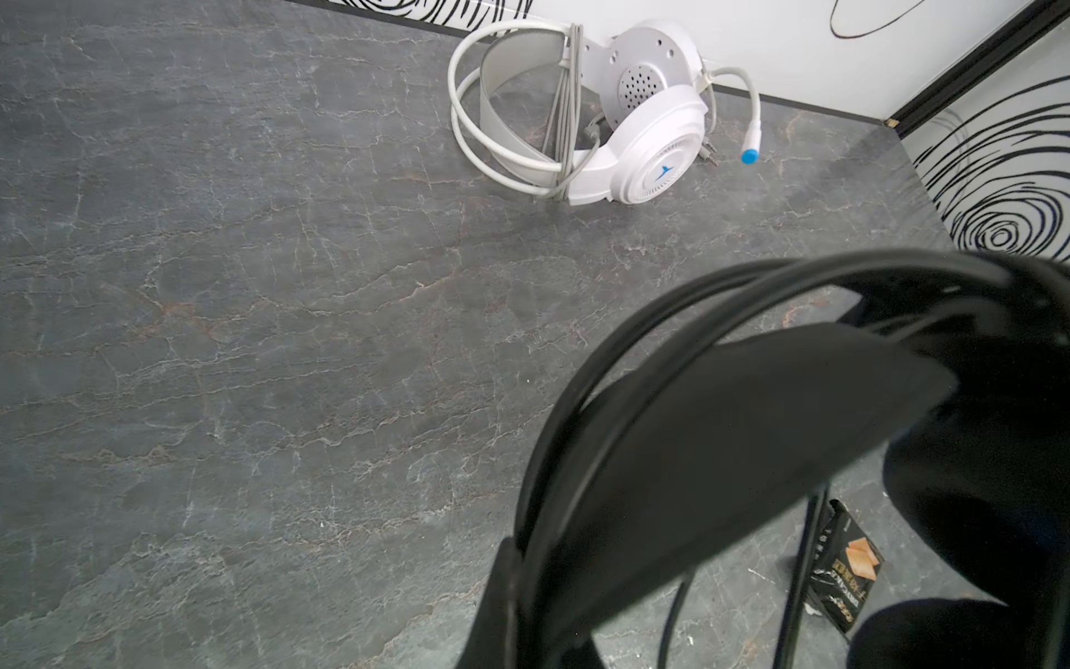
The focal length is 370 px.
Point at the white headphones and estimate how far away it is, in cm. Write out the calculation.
Location: (648, 77)
Opposite edges: (603, 198), (604, 45)
Span in the image = sqrt((604 - 603)^2 + (198 - 45)^2) = 153 px
Actual span ≈ 14.3 cm
Depth = focal length * actual span / span in the image = 370 * 14.3 / 153 = 34.6 cm
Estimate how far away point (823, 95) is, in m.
0.54
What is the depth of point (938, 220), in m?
0.51
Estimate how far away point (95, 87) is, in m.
0.27
